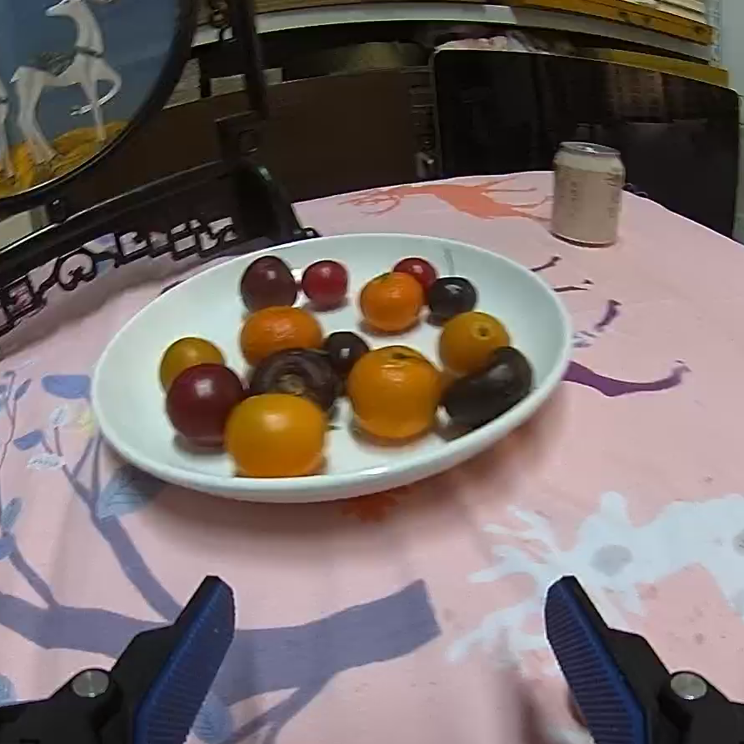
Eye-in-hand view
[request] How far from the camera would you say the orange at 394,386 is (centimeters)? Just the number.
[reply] 20.5
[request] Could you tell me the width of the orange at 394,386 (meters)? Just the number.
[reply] 0.038
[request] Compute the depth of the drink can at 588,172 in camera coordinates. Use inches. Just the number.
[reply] 14.5
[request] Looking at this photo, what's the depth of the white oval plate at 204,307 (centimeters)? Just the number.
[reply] 32.1
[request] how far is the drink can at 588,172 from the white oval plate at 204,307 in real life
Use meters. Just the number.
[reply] 0.329
